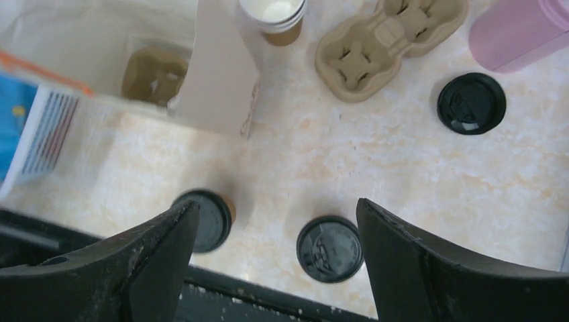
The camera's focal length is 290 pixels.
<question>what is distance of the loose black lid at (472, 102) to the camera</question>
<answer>It's roughly 0.436 metres from the lens.</answer>
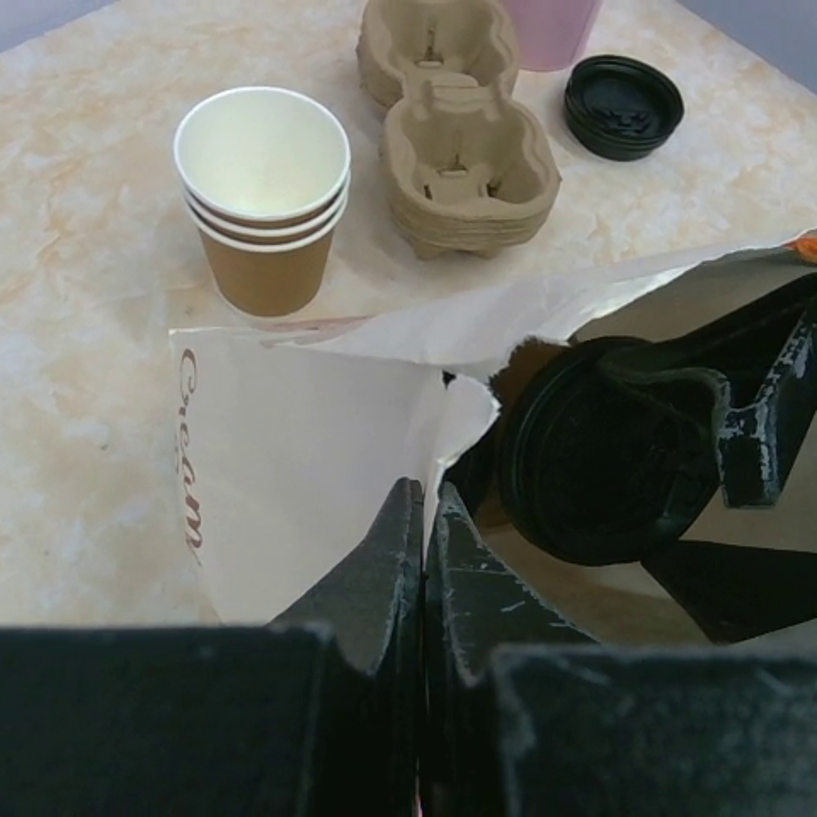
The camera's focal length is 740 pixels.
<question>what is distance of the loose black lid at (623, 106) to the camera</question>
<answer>It's roughly 0.584 metres from the lens.</answer>
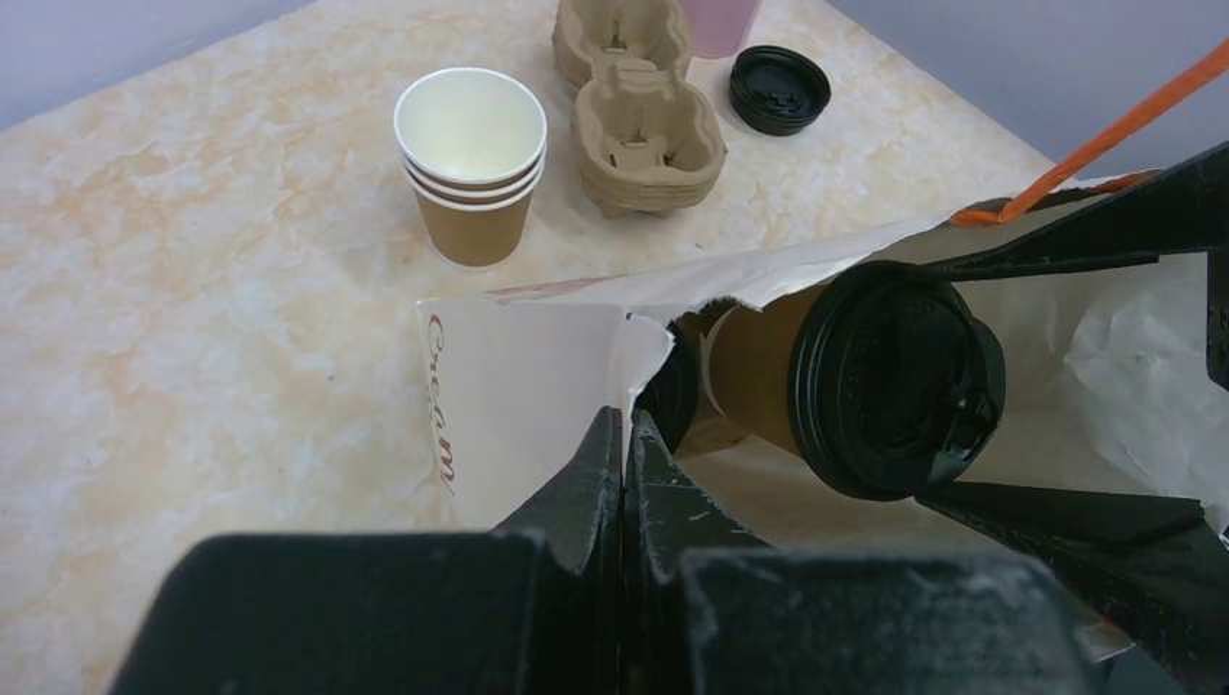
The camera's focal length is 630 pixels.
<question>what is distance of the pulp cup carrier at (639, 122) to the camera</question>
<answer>It's roughly 0.489 metres from the lens.</answer>
